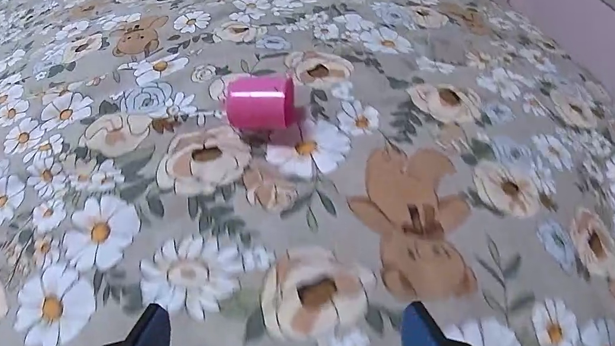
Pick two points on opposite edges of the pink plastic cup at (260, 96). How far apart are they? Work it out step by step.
True size ≈ 5.3 cm
Edge pixels: (259, 75), (263, 132)
Size in the image = √((263 - 259)² + (132 - 75)²) = 57 px
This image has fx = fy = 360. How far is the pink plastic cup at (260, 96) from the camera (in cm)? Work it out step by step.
Distance from the camera = focal length × true size / size in the image = 360 × 5.3 / 57 = 33.5 cm
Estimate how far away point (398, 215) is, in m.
0.28
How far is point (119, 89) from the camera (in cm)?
40.6
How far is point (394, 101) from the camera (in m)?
0.38
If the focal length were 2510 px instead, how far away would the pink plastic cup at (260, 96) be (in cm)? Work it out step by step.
Distance from the camera = focal length × true size / size in the image = 2510 × 5.3 / 57 = 233.4 cm
